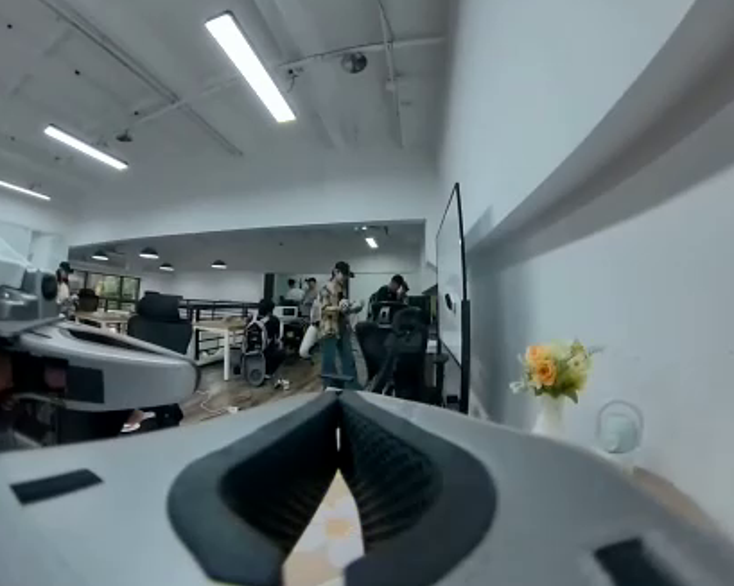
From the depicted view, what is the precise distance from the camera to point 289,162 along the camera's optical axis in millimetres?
3437

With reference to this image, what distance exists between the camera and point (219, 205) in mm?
3575

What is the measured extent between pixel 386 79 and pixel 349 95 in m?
0.46

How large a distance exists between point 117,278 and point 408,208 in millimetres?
5493

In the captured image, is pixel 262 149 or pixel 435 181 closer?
pixel 435 181

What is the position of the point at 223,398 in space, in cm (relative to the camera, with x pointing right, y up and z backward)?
(-165.3, -128.2, -287.0)

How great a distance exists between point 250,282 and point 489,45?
14.433 feet

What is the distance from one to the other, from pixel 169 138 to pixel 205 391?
3951 mm

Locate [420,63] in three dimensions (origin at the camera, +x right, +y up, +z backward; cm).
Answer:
(49.1, 187.7, -178.8)

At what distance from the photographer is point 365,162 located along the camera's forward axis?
3.29 m

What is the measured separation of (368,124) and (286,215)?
5.206 ft

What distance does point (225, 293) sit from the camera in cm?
437.1

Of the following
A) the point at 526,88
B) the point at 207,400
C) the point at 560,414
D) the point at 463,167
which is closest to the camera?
the point at 560,414

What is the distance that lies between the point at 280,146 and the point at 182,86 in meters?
1.58

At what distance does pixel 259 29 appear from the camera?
1410mm

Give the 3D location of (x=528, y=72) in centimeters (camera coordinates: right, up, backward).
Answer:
(51.9, 65.8, -62.1)

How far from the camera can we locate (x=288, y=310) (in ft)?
14.79

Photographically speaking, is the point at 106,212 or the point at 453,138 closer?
the point at 453,138

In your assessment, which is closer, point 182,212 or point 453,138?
point 453,138

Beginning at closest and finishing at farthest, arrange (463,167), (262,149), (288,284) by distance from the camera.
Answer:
(463,167) < (262,149) < (288,284)

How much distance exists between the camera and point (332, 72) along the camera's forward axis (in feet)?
6.65

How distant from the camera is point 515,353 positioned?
1.33 m

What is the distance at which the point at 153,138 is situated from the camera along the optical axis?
9.936ft
